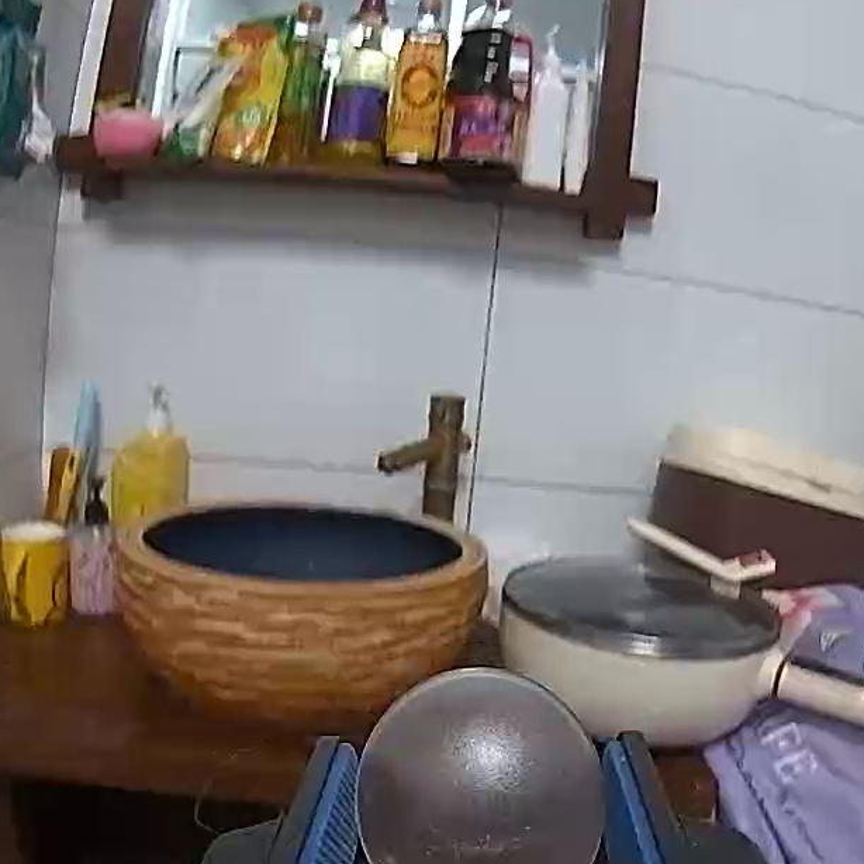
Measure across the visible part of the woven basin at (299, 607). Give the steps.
True size ≈ 34.2 cm
Edges: (116, 601), (471, 632)
Size in the image = √((471 - 116)² + (632 - 601)²) = 356 px
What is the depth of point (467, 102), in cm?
93.5
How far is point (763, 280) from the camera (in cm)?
113.9
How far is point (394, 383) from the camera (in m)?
1.115
